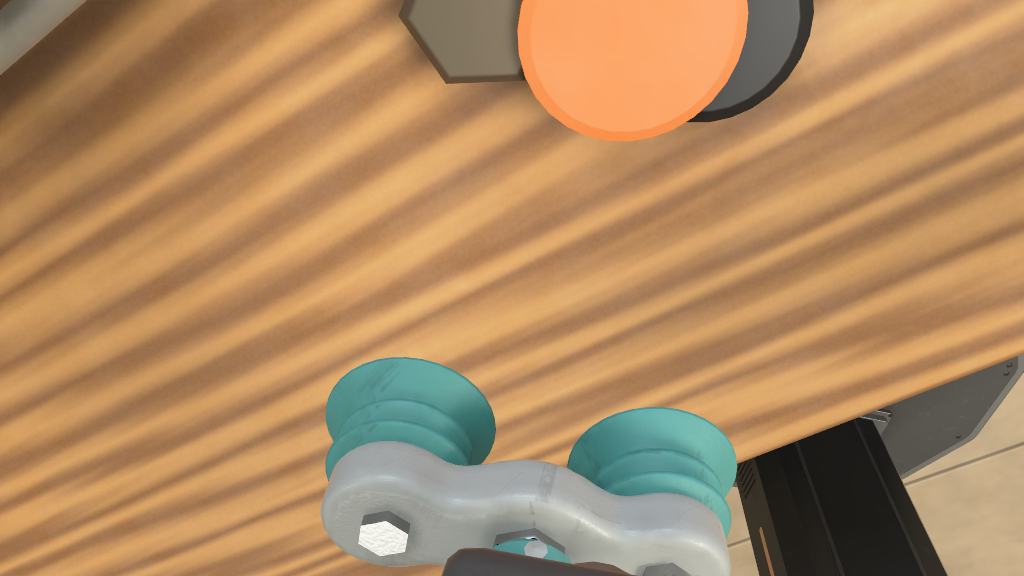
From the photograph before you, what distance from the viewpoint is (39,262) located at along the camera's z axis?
511 millimetres

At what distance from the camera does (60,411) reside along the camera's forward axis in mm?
584

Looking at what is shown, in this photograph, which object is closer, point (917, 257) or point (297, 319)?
point (917, 257)

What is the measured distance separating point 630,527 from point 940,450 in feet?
4.337

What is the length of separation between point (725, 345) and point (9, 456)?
556 millimetres

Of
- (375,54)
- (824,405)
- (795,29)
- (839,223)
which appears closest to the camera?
(795,29)

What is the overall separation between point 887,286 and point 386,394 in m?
0.428

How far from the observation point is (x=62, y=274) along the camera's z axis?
51.5 centimetres

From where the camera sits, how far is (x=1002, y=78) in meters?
0.410

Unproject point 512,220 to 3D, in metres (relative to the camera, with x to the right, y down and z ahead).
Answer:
(0.000, -0.041, 0.473)

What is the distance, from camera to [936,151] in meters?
0.434

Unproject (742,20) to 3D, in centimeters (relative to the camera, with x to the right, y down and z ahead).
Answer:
(10.9, -12.7, 36.8)

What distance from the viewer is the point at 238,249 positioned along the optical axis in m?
0.496

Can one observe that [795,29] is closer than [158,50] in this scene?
Yes

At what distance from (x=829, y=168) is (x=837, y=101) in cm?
4.0

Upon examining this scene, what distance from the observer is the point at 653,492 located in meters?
0.135

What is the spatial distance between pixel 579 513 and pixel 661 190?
35.3cm

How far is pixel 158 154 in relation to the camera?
0.463 m

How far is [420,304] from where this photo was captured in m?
0.511

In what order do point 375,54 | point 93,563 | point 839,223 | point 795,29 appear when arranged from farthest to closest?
1. point 93,563
2. point 839,223
3. point 375,54
4. point 795,29

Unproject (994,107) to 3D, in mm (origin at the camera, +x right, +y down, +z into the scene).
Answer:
(260, -97, 419)

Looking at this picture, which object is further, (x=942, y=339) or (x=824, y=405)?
(x=824, y=405)

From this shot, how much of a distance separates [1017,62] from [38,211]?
57.2cm
